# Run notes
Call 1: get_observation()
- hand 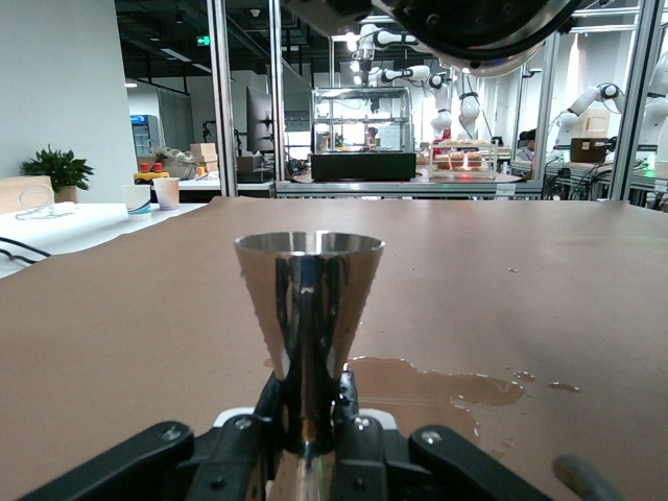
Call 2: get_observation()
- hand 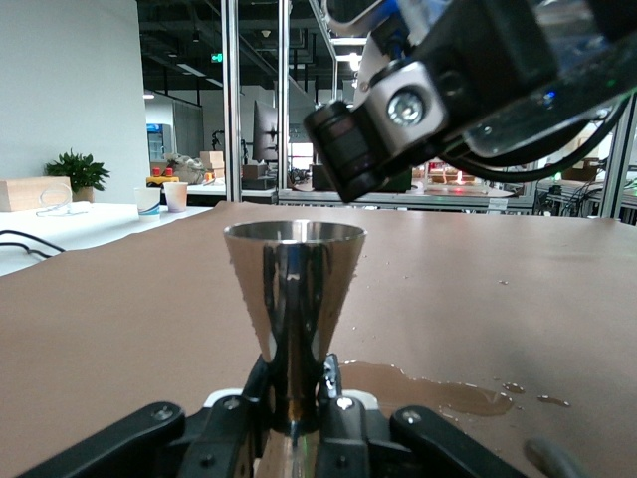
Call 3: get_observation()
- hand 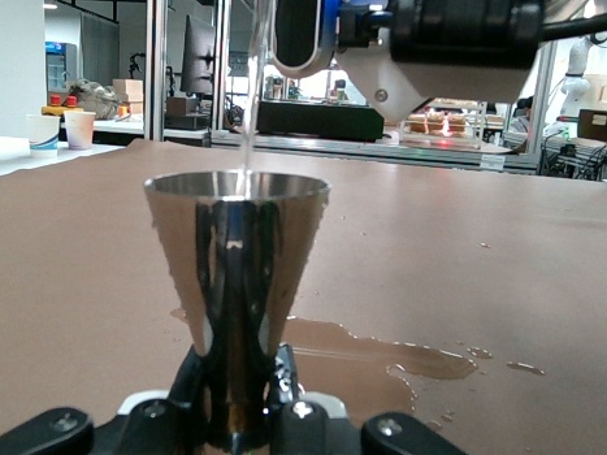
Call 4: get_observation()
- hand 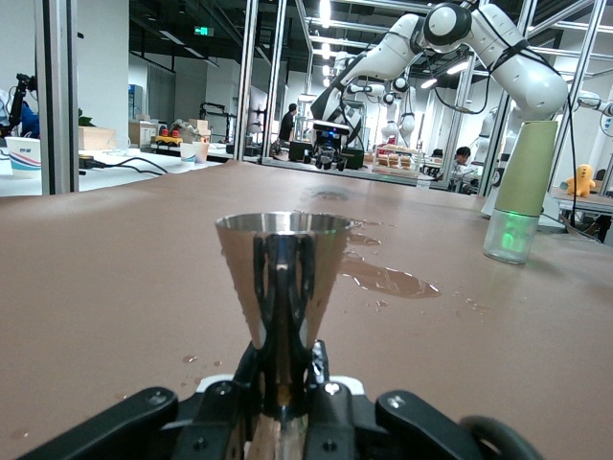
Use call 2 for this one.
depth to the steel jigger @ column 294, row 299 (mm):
105
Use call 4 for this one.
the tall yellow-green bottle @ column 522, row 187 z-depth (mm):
603
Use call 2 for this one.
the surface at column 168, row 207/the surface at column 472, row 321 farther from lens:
surface at column 168, row 207
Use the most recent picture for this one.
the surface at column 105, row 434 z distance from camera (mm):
95
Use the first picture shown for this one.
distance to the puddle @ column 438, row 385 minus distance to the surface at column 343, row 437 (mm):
172
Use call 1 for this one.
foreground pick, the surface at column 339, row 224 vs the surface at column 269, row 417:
surface at column 269, row 417
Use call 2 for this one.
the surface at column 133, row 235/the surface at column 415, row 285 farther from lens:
surface at column 133, row 235
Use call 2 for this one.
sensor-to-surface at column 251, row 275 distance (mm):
105
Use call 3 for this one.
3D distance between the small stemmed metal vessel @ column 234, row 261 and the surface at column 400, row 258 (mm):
406
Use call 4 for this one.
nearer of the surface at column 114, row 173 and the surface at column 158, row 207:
surface at column 158, row 207
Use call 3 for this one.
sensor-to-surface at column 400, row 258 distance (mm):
495
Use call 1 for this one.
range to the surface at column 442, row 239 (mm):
720
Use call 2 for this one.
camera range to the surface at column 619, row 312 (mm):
431
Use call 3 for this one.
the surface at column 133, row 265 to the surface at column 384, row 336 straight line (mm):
211
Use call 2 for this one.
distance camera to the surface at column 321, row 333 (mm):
114
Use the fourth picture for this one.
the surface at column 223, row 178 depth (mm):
1165
